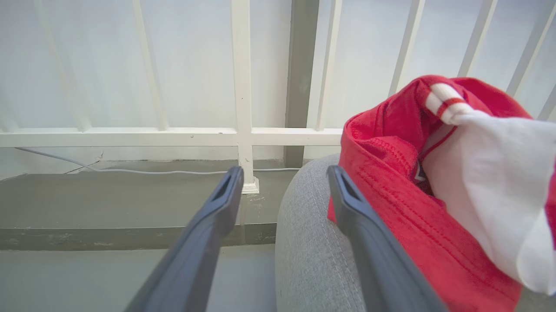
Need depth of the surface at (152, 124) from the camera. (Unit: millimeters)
769 mm
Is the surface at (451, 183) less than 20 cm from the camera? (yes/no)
yes
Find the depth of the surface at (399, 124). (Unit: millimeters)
141 mm
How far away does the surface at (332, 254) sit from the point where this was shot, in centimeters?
17.6 cm
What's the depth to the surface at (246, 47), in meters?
0.460 m
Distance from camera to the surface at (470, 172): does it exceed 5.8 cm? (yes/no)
yes
